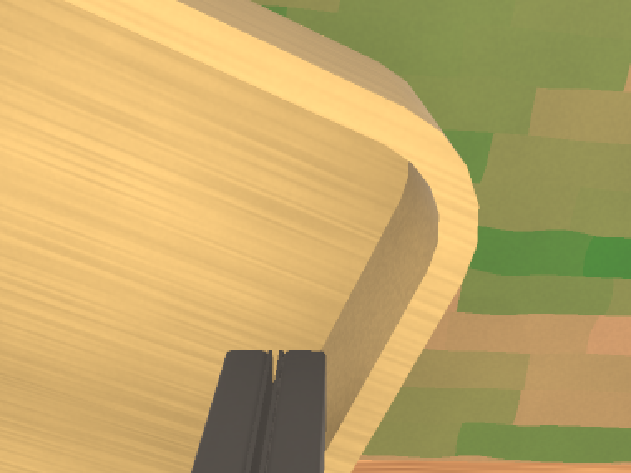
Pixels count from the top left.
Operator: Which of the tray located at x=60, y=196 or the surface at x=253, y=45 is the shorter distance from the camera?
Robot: The surface at x=253, y=45.
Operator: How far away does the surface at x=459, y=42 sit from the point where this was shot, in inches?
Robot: 5 in.
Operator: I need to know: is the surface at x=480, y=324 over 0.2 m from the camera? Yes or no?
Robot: No.
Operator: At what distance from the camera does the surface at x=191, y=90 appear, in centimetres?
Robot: 12 cm.
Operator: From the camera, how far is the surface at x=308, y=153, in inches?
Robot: 5 in.
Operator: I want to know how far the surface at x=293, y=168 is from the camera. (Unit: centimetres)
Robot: 12 cm.
